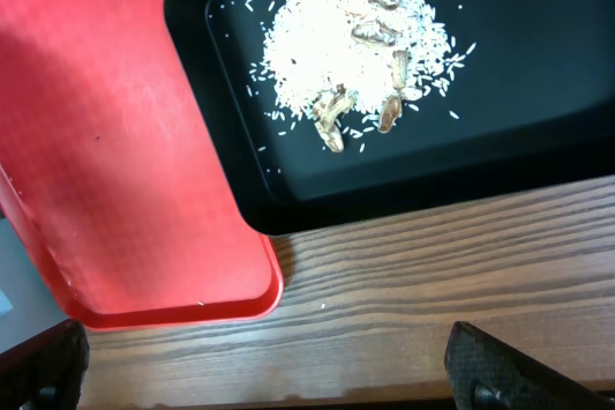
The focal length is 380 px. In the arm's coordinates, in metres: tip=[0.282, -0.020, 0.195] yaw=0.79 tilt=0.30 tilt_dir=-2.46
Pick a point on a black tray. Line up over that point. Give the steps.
Black tray: pixel (542, 96)
Where the gripper would land: (350, 146)
Offset right in the image ≈ 0.112 m
Offset up in the image ≈ 0.040 m
Image right, in the arm's axes = (cos(yaw), sin(yaw)) = (cos(0.79), sin(0.79)) = (0.704, 0.710)
Image up, in the arm's axes = (-sin(yaw), cos(yaw)) = (-0.710, 0.704)
Move = offset right · image right + offset up · image up = 0.112 · (0.704, 0.710) + 0.040 · (-0.710, 0.704) = (0.050, 0.108) m
Goal = tip + move = (0.282, -0.020) + (0.050, 0.108) = (0.332, 0.088) m
Length of the move = √(0.050² + 0.108²) = 0.119 m
Lined up before moving (within 0.02 m)? 0.119 ≥ 0.02, so no
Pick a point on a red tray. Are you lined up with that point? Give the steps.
Red tray: pixel (51, 69)
Where the gripper would land: (350, 146)
Offset right in the image ≈ -0.270 m
Offset up in the image ≈ 0.048 m
Image right, in the arm's axes = (cos(yaw), sin(yaw)) = (cos(0.79), sin(0.79)) = (0.704, 0.710)
Image up, in the arm's axes = (-sin(yaw), cos(yaw)) = (-0.710, 0.704)
Move = offset right · image right + offset up · image up = -0.270 · (0.704, 0.710) + 0.048 · (-0.710, 0.704) = (-0.224, -0.158) m
Goal = tip + move = (0.282, -0.020) + (-0.224, -0.158) = (0.058, -0.178) m
Length of the move = √((-0.224)² + (-0.158)²) = 0.274 m
Lined up (within 0.02 m)? 0.274 ≥ 0.02, so no
